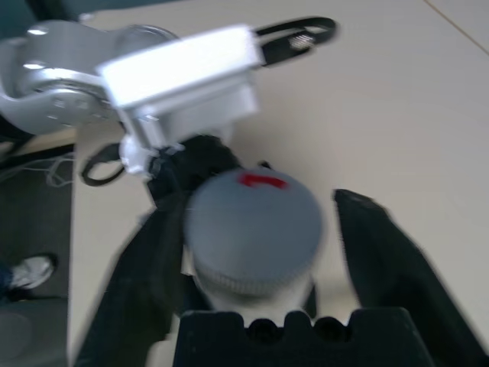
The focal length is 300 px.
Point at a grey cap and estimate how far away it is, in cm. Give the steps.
Pixel: (254, 222)
Endpoints: (185, 232), (321, 232)
Span in the image = 321 - 185 = 136 px
Real span ≈ 4.7 cm
Depth = focal length * real span / span in the image = 300 * 4.7 / 136 = 10.4 cm
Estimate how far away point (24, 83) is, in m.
0.153
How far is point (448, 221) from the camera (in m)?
0.306
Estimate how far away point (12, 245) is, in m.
0.971
